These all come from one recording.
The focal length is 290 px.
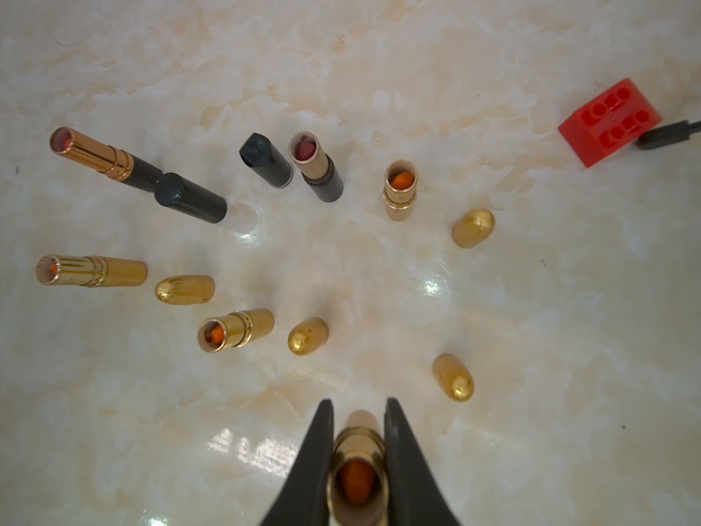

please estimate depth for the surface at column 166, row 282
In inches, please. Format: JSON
{"value_in": 7.3}
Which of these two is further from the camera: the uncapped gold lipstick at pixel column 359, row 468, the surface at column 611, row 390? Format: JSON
{"value": "surface at column 611, row 390"}
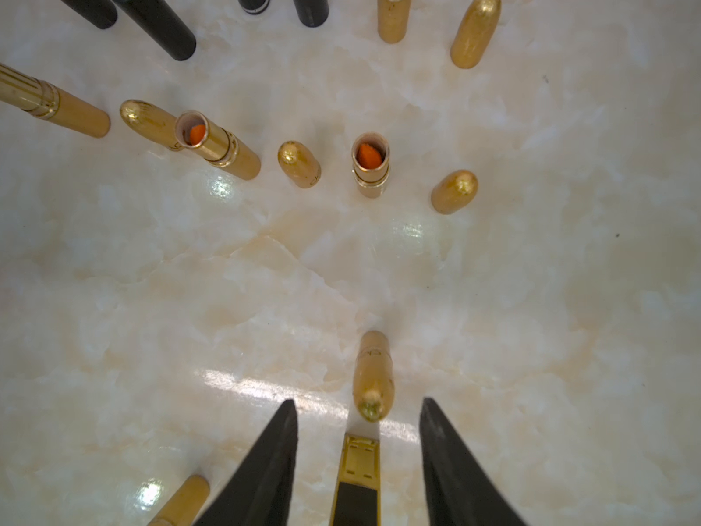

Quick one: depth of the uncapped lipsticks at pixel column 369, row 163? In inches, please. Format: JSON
{"value_in": 5.2}
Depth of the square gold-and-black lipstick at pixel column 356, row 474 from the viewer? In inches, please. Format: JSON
{"value_in": 6.3}
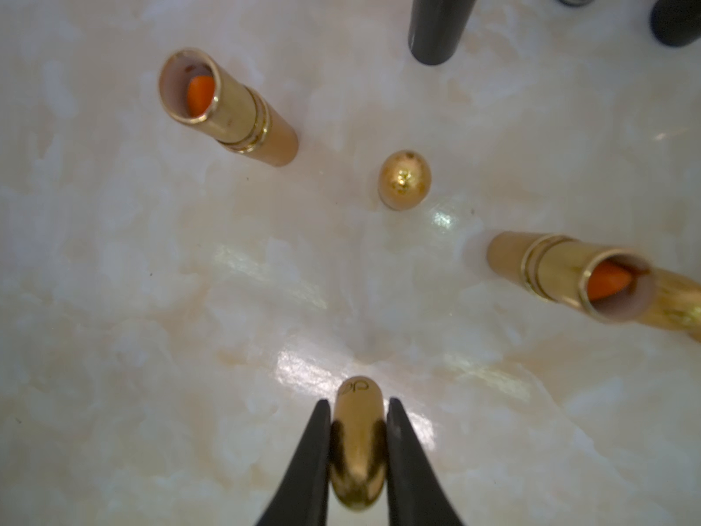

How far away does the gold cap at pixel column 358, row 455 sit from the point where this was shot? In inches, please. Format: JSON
{"value_in": 3.0}
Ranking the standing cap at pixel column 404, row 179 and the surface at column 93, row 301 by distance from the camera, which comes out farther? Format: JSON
{"value": "surface at column 93, row 301"}
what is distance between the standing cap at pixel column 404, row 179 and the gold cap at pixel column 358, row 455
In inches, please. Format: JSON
{"value_in": 2.8}
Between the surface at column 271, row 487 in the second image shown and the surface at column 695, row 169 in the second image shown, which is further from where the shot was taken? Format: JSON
{"value": "surface at column 695, row 169 in the second image shown"}
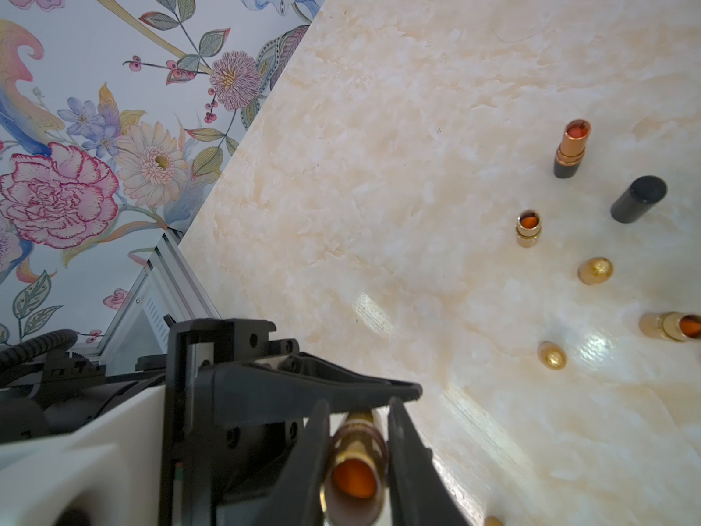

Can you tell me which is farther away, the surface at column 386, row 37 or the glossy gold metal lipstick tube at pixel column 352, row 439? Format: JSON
{"value": "surface at column 386, row 37"}
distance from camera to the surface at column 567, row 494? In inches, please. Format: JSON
{"value_in": 9.1}
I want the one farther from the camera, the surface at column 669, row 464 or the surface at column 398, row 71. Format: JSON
{"value": "surface at column 398, row 71"}
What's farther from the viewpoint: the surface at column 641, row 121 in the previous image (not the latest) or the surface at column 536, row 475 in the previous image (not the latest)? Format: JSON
{"value": "surface at column 536, row 475 in the previous image (not the latest)"}
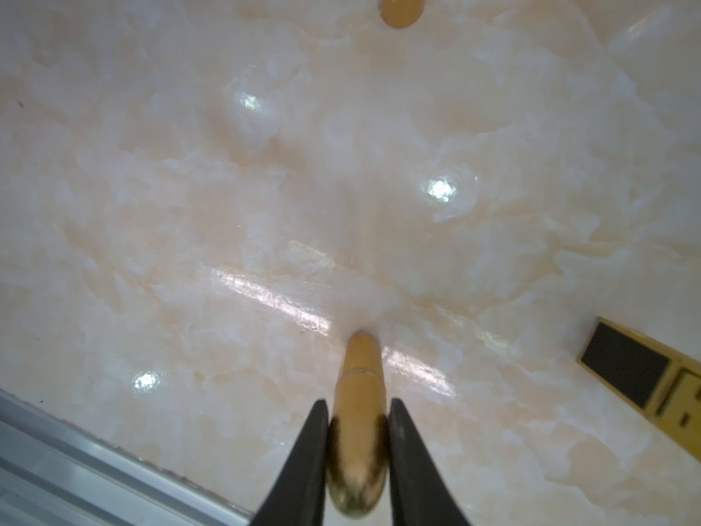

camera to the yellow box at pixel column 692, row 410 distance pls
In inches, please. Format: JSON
{"value_in": 3.5}
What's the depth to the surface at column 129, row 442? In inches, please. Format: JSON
{"value_in": 6.6}
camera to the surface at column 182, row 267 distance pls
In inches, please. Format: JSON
{"value_in": 5.8}
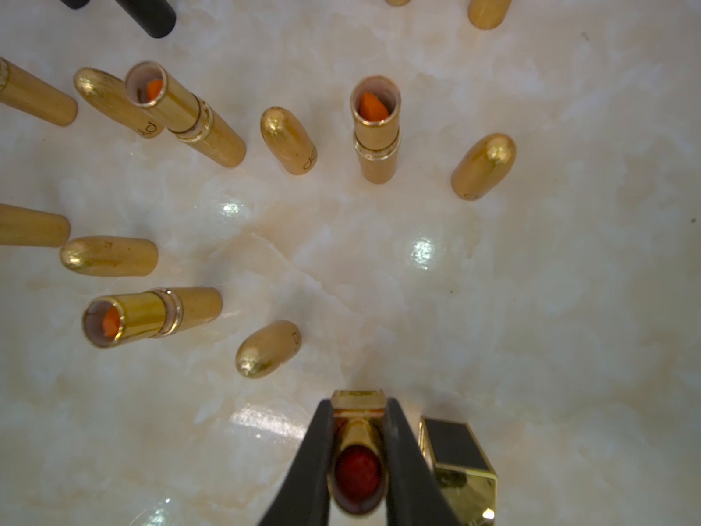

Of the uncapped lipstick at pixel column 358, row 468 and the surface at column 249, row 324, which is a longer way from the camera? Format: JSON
{"value": "surface at column 249, row 324"}
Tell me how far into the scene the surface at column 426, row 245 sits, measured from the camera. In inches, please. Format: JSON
{"value_in": 5.8}
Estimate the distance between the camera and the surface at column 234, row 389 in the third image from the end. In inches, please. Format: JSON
{"value_in": 4.5}
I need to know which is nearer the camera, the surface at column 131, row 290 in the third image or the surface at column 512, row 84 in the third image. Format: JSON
{"value": "surface at column 512, row 84 in the third image"}
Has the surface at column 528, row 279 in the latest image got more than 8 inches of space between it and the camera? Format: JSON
{"value": false}
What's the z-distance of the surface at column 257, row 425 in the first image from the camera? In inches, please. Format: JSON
{"value_in": 8.1}
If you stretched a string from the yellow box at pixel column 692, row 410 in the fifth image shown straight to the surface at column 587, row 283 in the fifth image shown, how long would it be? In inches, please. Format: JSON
{"value_in": 2.0}
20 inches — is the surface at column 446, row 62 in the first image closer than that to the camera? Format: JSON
{"value": true}
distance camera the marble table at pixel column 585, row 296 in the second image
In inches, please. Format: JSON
{"value_in": 6.9}
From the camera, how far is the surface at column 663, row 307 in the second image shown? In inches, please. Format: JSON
{"value_in": 6.8}
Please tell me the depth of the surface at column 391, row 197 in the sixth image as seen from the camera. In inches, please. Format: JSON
{"value_in": 5.9}
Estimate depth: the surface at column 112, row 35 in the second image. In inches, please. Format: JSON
{"value_in": 7.8}
